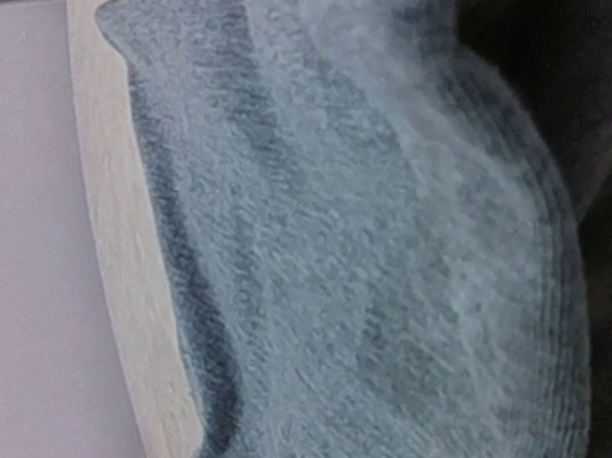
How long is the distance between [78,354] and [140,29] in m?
0.638

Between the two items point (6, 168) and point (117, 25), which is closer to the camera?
point (117, 25)

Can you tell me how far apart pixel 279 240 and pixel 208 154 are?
45mm

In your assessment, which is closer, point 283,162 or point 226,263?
point 283,162

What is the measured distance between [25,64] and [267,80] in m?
0.716

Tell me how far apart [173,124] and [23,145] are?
0.622 m

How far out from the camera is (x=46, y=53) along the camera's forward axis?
74.0 centimetres

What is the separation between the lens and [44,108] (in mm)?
738

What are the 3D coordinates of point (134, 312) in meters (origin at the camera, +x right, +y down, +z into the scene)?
(-0.155, 0.072, 0.524)

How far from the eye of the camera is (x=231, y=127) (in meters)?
0.160

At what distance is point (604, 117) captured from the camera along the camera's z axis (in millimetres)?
60

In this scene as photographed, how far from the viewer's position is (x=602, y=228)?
2.61 inches

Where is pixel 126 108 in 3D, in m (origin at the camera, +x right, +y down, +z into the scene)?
(-0.129, -0.085, 0.410)

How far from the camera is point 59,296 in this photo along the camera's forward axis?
73.9cm

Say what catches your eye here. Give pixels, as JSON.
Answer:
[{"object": "grey shirt", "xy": [392, 293]}]

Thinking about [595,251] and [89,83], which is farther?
[89,83]

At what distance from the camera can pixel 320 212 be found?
130mm

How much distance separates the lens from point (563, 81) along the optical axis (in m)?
0.062
